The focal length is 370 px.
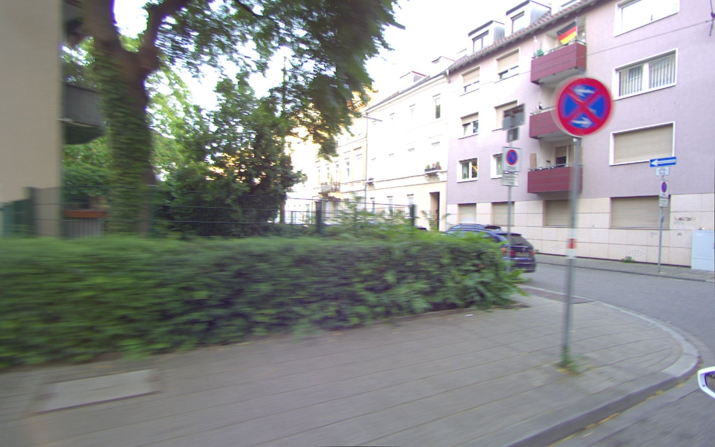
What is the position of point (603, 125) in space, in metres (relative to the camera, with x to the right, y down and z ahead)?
(2.45, -0.97, 3.68)

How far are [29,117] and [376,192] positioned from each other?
2671 centimetres

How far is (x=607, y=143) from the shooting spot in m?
16.6

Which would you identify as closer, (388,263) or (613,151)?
(388,263)

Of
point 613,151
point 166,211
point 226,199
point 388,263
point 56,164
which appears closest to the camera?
point 388,263

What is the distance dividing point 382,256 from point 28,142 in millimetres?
8047

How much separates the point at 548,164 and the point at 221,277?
789 inches

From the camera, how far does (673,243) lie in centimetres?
1450

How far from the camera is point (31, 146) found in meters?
7.79

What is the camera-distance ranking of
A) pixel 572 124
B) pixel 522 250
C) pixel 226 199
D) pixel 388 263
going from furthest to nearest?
pixel 226 199
pixel 522 250
pixel 388 263
pixel 572 124

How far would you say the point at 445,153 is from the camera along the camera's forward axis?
25558 millimetres

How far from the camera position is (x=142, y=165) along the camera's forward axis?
6.00 m

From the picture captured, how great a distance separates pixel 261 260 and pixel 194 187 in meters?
13.4

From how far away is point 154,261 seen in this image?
12.4 ft

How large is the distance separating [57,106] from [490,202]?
20355mm

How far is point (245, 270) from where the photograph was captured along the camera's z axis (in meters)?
4.24

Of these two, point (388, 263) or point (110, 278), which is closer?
point (110, 278)

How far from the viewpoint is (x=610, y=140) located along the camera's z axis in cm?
1660

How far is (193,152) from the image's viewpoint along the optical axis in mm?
16029

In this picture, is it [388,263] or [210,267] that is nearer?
[210,267]

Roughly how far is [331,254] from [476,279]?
2980 millimetres

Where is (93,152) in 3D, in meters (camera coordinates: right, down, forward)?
(-19.22, -5.12, 26.40)

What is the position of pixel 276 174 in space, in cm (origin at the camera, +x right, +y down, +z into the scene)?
(-364, -216, 1602)
